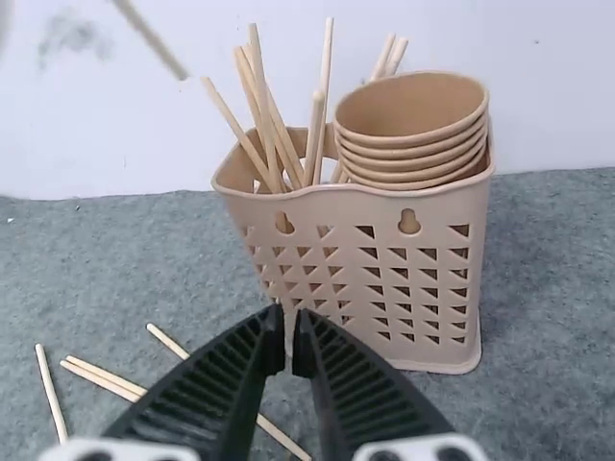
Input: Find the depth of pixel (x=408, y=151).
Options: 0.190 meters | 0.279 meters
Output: 0.190 meters
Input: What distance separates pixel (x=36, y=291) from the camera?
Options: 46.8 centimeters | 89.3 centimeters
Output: 46.8 centimeters
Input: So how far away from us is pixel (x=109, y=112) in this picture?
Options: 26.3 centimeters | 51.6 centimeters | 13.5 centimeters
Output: 51.6 centimeters
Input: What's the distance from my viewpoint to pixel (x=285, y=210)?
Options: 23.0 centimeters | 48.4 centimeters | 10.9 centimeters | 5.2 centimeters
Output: 23.0 centimeters
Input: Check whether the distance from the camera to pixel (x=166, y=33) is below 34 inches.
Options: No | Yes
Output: Yes
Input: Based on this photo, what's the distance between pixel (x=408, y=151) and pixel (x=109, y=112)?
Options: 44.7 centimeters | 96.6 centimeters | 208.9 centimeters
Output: 44.7 centimeters
